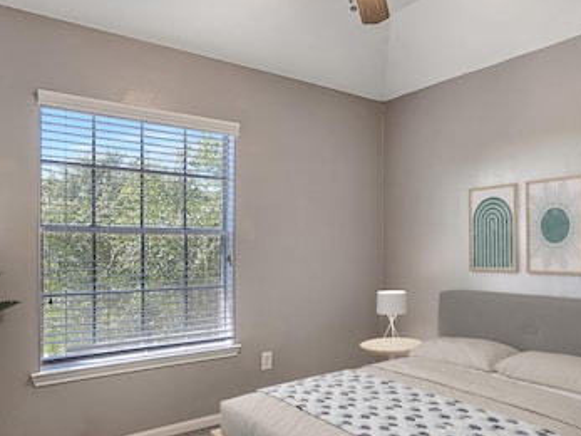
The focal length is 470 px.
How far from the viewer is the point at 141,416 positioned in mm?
3451

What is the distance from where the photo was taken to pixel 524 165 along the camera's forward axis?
10.7ft

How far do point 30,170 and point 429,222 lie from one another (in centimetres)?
293

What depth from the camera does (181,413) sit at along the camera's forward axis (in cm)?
359

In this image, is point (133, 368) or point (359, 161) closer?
point (133, 368)

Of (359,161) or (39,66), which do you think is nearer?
(39,66)

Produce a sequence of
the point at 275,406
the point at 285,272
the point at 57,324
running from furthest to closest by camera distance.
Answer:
the point at 285,272 → the point at 57,324 → the point at 275,406

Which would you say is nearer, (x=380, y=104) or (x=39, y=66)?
(x=39, y=66)

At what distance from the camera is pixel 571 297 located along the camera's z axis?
2.89m

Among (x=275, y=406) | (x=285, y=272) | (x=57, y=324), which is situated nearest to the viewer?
(x=275, y=406)

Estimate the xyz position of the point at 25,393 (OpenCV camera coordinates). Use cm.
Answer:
(-155, 107, 313)

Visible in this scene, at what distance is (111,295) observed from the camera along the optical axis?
3442 mm

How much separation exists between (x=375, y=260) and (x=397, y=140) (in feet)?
3.89

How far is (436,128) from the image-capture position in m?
4.04

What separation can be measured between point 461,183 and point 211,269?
213 cm

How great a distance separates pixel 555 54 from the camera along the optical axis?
3.09 meters

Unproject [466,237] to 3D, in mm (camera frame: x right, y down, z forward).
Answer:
(1465, 161, 3713)

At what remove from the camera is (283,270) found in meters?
4.05

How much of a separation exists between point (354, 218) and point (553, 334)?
6.87ft

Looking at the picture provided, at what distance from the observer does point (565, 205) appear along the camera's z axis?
9.72ft

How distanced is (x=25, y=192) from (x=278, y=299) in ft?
6.16

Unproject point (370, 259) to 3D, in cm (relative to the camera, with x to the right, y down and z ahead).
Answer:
(81, 41, 452)

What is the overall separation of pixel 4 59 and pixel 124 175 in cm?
89
